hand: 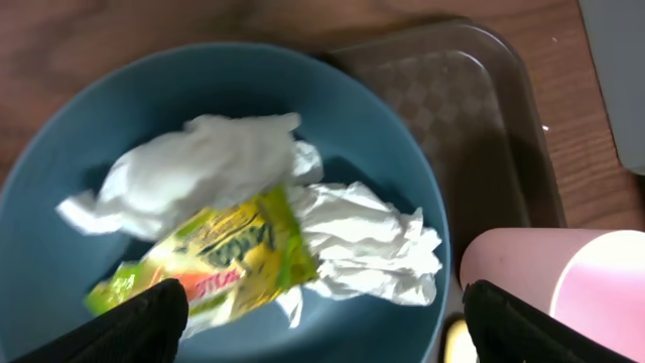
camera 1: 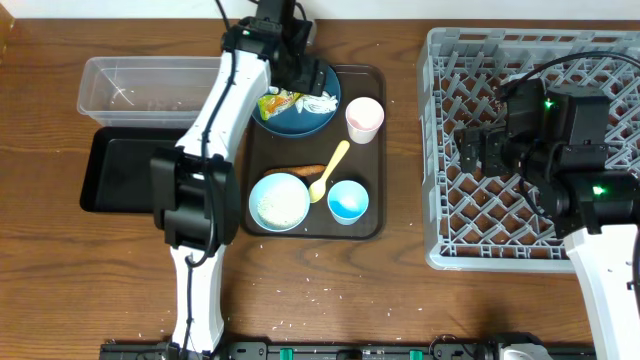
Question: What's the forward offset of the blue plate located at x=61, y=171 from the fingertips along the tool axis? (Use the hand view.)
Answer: 6.7 cm.

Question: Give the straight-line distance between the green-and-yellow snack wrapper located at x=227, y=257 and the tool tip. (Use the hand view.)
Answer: 7.0 cm.

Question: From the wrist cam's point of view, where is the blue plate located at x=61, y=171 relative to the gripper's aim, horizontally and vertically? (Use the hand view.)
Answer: Left by 12.3 cm; up by 1.0 cm.

